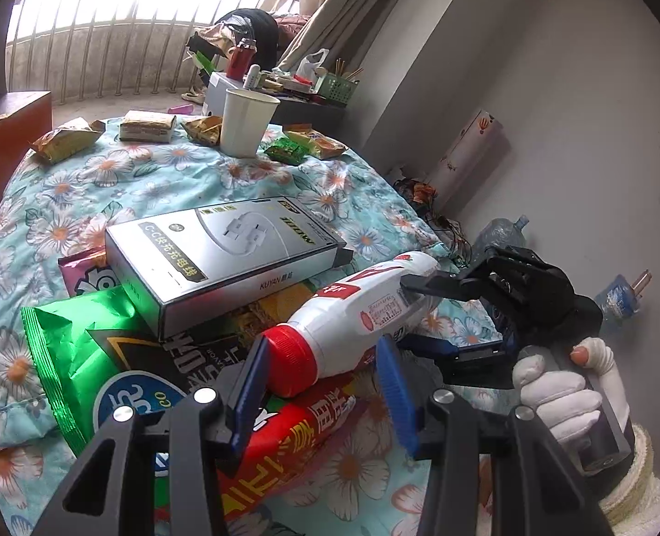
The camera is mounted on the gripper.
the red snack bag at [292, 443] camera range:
0.118 m
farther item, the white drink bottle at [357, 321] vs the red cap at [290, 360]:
The white drink bottle
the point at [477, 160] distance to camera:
1.384 m
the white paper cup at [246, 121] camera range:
0.304 m
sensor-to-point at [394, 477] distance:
0.168 m
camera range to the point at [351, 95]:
1.220 m
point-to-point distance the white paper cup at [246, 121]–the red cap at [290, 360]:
0.296 m
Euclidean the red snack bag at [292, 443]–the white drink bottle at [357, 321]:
0.076 m
